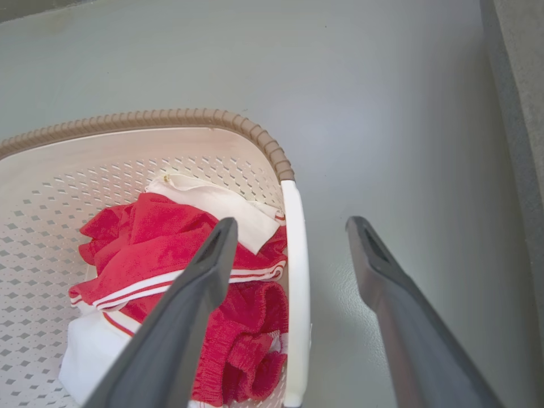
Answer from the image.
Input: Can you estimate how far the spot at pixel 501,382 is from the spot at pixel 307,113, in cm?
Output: 31.0 cm
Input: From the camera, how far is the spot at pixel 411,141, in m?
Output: 0.282 m
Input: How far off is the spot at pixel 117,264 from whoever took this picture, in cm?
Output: 24.2 cm
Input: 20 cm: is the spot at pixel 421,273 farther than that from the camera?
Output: yes
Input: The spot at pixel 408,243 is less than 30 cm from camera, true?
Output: yes
